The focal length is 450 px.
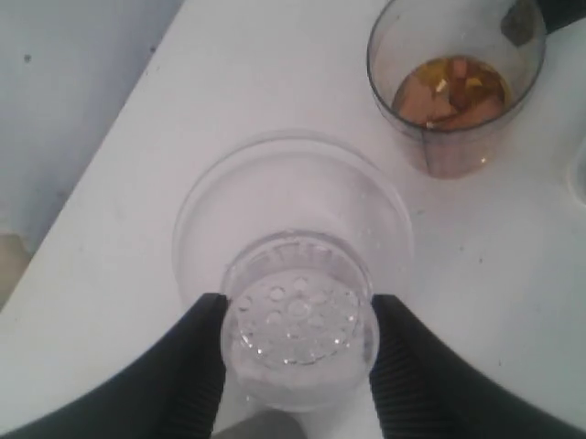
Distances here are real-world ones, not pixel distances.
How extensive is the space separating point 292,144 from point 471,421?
1.212ft

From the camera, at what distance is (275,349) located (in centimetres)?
8.8

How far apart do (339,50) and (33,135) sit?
306mm

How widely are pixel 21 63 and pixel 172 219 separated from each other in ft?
0.63

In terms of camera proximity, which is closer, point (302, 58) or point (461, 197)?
point (461, 197)

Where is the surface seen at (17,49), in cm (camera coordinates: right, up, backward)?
(-23.7, 12.9, -39.5)

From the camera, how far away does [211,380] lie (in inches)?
4.07

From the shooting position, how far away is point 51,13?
40.5 cm

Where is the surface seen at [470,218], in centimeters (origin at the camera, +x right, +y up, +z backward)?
(14.1, -1.5, -36.0)

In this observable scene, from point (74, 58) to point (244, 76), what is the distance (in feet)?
0.54

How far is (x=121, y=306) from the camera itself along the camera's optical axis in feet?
1.50

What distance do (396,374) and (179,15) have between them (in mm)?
495

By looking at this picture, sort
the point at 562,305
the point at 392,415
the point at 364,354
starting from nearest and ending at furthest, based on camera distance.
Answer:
1. the point at 392,415
2. the point at 364,354
3. the point at 562,305

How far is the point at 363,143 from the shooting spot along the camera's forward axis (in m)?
0.40

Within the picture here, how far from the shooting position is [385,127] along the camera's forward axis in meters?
0.40

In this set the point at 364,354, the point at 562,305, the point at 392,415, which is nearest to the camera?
the point at 392,415

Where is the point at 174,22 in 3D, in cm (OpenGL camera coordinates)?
(-13.1, 19.6, -50.5)

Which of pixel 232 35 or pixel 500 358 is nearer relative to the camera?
pixel 500 358

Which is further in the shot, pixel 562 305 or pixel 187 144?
pixel 187 144

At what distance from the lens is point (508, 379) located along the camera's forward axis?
330mm

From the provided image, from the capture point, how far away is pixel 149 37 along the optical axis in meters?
0.51

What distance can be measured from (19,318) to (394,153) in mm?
438

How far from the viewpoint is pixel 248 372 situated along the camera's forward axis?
0.257ft
